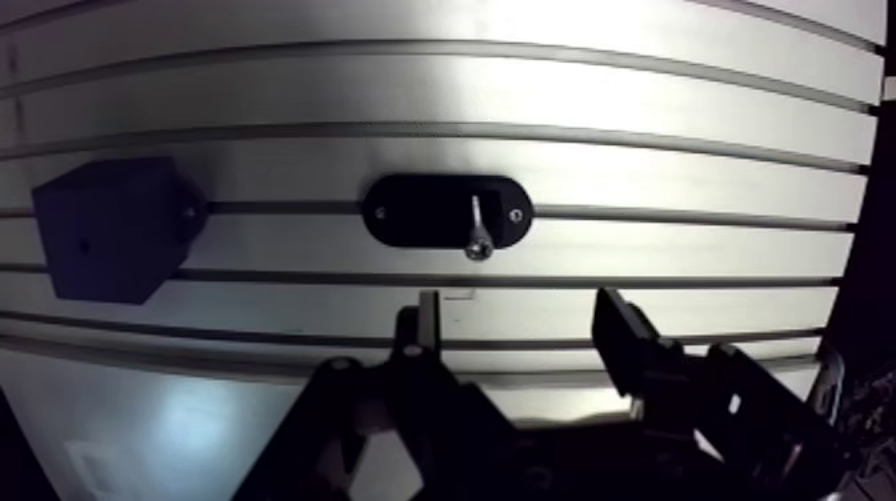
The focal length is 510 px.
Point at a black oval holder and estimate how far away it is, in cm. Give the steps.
Position in the image: (412, 211)
Edges: (360, 211), (533, 211)
Apparent span = 533 − 360 = 173 px
True span ≈ 10.6 cm
Distance = focal length × true span ÷ apparent span = 510 × 10.6 ÷ 173 = 31.2 cm
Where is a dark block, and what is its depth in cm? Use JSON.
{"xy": [112, 227], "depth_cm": 25.0}
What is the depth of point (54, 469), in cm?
42.2
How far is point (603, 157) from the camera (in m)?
0.304
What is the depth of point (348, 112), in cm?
29.5
